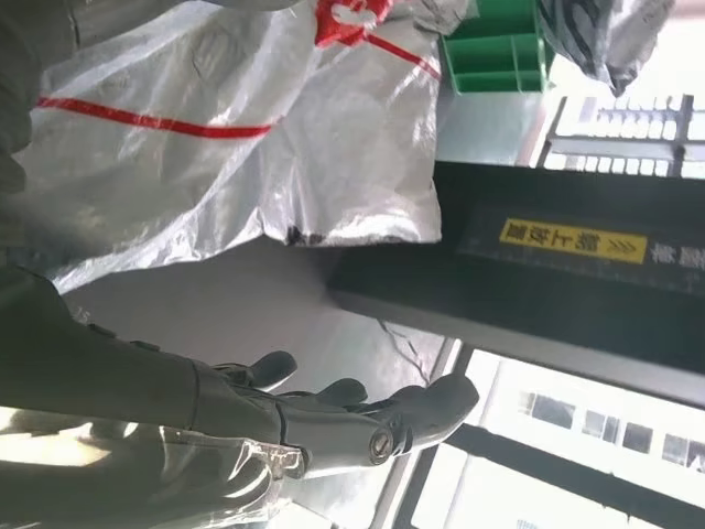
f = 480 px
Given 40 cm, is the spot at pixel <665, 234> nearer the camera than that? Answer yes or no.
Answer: yes
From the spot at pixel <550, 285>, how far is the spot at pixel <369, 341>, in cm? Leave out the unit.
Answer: 20
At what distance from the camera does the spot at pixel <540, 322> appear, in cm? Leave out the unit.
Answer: 21
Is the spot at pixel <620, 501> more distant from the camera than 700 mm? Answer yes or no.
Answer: yes
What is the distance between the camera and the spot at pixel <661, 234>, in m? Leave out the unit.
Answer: 0.21
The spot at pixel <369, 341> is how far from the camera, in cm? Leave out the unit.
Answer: 39
